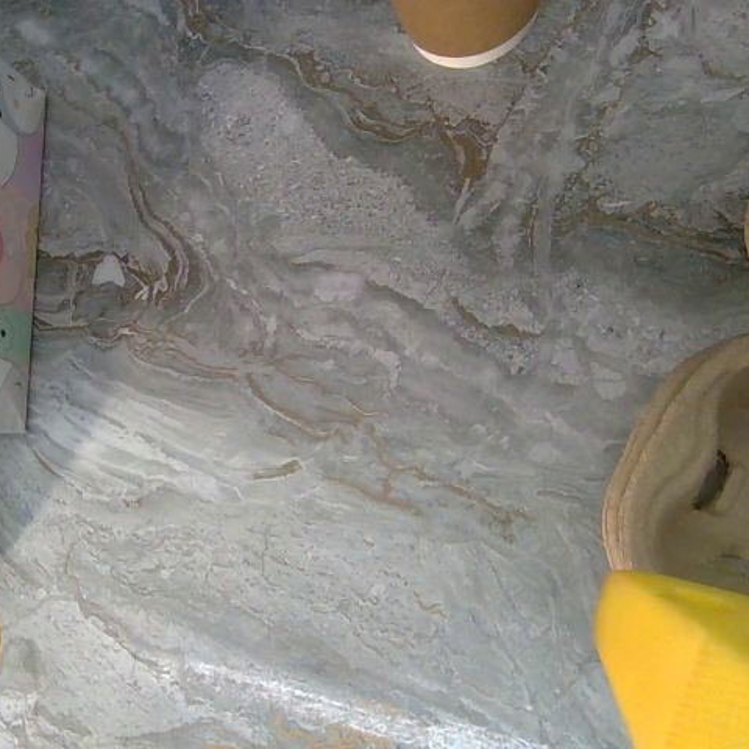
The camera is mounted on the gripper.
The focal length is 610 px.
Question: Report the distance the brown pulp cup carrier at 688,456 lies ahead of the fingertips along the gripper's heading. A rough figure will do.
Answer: 3 in

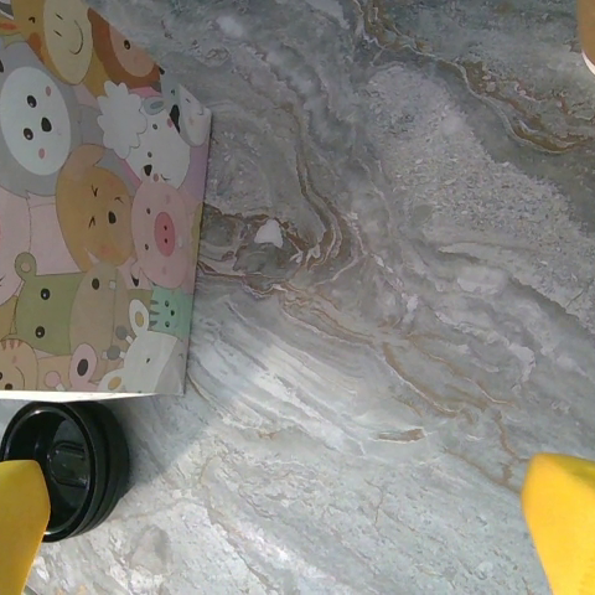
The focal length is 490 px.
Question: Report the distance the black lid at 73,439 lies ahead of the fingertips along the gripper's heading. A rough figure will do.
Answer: 7 in

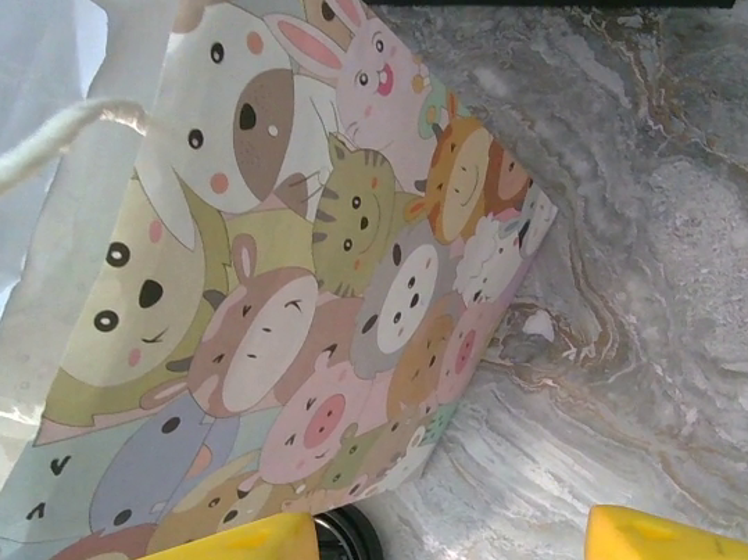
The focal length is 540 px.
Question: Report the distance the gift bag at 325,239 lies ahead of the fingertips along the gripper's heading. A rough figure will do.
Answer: 4 in

